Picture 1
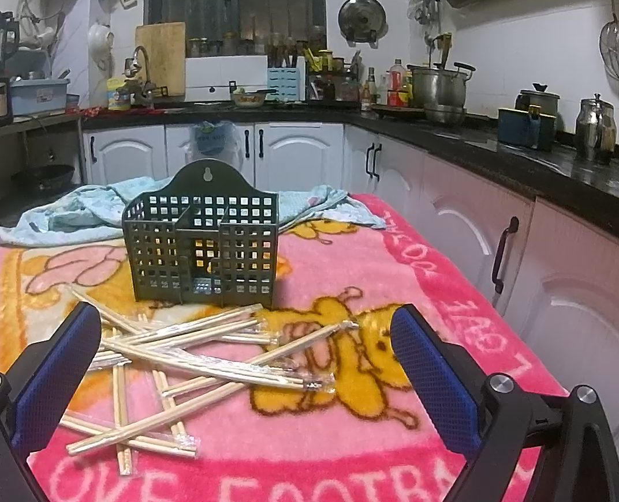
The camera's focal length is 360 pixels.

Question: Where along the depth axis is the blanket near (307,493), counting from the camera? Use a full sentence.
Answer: The blanket near (307,493) sits 20.3 centimeters from the camera.

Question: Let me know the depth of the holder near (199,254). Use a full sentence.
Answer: Measured from the camera, the holder near (199,254) is 40.6 centimeters away.

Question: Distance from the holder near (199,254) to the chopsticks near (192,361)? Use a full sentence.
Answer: Taking depth into account, the chopsticks near (192,361) and the holder near (199,254) are 14.5 centimeters apart.

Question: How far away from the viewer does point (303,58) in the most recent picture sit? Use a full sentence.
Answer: Looking through the camera, point (303,58) in the most recent picture is about 187.5 centimeters away.

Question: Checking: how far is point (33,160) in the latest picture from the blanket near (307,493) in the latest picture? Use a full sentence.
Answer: The direct distance between point (33,160) in the latest picture and the blanket near (307,493) in the latest picture works out to 191.2 centimeters.

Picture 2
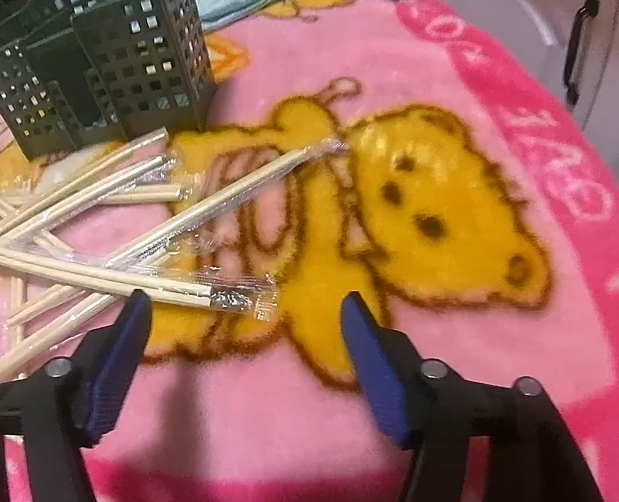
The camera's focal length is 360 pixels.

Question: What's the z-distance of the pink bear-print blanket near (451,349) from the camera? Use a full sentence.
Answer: The pink bear-print blanket near (451,349) appears at a camera distance of 13.3 centimeters.

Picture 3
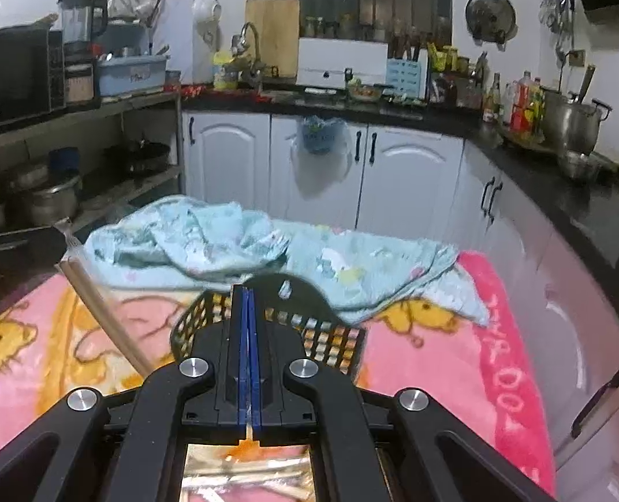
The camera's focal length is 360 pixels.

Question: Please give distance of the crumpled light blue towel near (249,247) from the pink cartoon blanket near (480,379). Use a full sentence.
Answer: The estimated distance from the pink cartoon blanket near (480,379) to the crumpled light blue towel near (249,247) is 41.6 centimeters.

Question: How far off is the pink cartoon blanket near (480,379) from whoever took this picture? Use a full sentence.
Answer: The pink cartoon blanket near (480,379) lies at roughly 42.5 centimeters from the camera.

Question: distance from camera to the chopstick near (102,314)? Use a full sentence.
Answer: The camera depth at the chopstick near (102,314) is 16.5 centimeters.

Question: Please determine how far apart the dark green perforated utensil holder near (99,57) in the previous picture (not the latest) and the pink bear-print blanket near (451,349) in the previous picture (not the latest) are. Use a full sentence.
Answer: The dark green perforated utensil holder near (99,57) in the previous picture (not the latest) and the pink bear-print blanket near (451,349) in the previous picture (not the latest) sit about 24.9 centimeters from each other.

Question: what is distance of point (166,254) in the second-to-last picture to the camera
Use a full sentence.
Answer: Point (166,254) in the second-to-last picture is at a depth of 16.5 centimeters.

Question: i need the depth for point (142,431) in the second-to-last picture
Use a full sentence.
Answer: Relative to the camera, point (142,431) in the second-to-last picture sits at a depth of 11.8 centimeters.

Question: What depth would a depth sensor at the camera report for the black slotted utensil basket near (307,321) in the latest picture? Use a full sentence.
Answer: The black slotted utensil basket near (307,321) in the latest picture sits 35.0 centimeters from the camera.

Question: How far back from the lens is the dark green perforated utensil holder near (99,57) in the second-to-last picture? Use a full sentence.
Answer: Looking through the camera, the dark green perforated utensil holder near (99,57) in the second-to-last picture is about 16.8 centimeters away.

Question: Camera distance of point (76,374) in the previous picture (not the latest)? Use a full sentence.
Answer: The camera is separated from point (76,374) in the previous picture (not the latest) by 6.8 centimeters.

